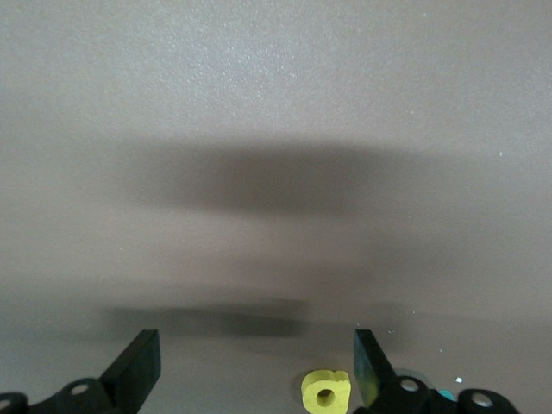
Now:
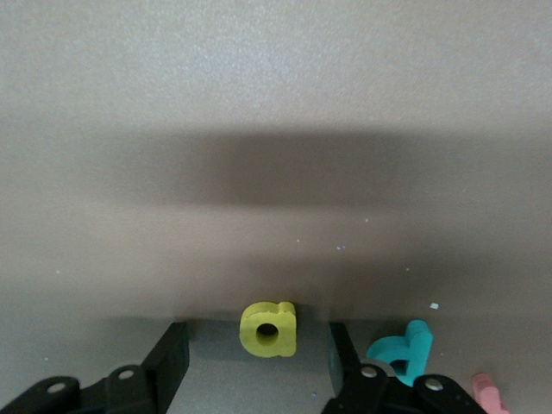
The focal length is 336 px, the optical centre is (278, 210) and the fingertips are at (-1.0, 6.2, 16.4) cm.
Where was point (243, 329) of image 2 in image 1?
[306, 393]
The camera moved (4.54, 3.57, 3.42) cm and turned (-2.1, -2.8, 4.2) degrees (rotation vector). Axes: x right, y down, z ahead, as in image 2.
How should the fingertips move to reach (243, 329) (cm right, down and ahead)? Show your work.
In image 1: (306, 393)
Lens distortion: small
Without the rotation = (306, 393) rotated by (2.1, 2.8, -4.2) degrees = (335, 375)
Disparity in x = 335 - 243 = 92 px
Pixels from centre = 335 - 278 = 57 px
Depth = (focal length · move right - pixels from centre · move ahead) / disparity = (336 · 4.54 - 57 · 3.42) / 92 = (1525.44 - 194.94) / 92 = 1330.5 / 92 = 14.5 cm
Right of the camera = (x - centre x) · depth / focal length = (243 - 278) · 14.5 / 336 = -1.5 cm
Down from the camera = (y - centre y) · depth / focal length = (329 - 210) · 14.5 / 336 = 5.1 cm
From the fingertips = (right, down, depth) - fingertips = (-1.5, 5.1, 14.5) - (-1.0, 6.2, 16.4) = (-0.5, -1.1, -1.9) cm
Would closing now pinch that exact spot? maybe
